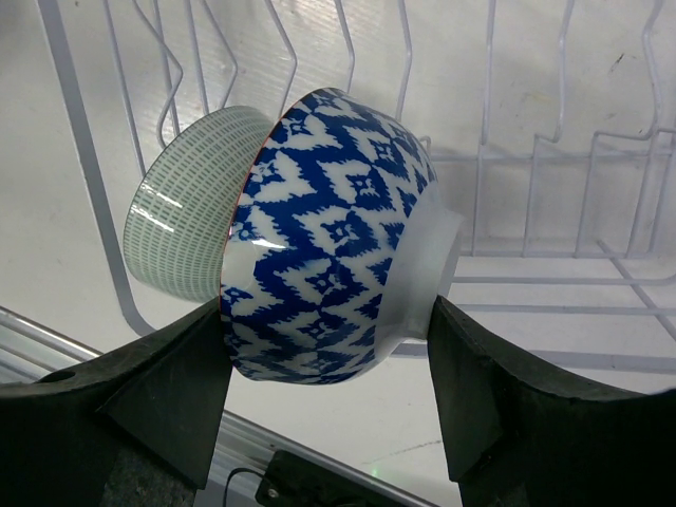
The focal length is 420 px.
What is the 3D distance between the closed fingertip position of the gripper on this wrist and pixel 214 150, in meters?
0.088

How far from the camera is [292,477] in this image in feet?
1.268

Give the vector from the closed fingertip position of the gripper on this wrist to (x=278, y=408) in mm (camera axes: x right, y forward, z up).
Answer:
(-56, 221, -122)

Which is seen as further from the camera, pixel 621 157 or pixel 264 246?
pixel 621 157

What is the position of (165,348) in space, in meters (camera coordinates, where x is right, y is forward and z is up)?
(-0.041, 0.093, -0.022)

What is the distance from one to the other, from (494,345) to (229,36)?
0.259 metres

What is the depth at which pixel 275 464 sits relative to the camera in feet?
1.261

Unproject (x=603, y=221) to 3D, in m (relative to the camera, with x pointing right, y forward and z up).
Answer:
(0.166, 0.265, 0.019)

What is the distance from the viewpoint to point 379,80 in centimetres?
26.0

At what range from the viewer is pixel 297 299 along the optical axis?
4.59 inches

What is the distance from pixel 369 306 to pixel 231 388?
0.050 meters

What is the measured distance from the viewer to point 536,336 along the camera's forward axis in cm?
30.2

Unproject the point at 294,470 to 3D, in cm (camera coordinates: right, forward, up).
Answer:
(-4.9, 38.3, -20.4)

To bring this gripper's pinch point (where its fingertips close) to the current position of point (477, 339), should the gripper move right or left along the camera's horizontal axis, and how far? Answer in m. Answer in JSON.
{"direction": "right", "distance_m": 0.038}

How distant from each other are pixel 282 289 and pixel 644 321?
282 mm

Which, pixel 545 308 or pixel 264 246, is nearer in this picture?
pixel 264 246

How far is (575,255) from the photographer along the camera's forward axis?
27.6cm

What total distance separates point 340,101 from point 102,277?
12.25 inches

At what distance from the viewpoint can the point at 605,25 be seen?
9.03 inches

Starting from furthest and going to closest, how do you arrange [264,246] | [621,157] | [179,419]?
1. [621,157]
2. [264,246]
3. [179,419]

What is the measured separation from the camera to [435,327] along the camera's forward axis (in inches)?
5.27

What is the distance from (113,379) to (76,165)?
1.027ft

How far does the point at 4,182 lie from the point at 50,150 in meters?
0.058

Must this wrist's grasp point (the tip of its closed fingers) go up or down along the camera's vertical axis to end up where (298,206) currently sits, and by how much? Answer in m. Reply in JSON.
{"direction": "up", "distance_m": 0.031}

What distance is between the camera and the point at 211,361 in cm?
8.6

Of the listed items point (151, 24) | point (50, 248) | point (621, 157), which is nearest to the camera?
point (621, 157)

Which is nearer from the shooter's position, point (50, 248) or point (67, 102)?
point (67, 102)
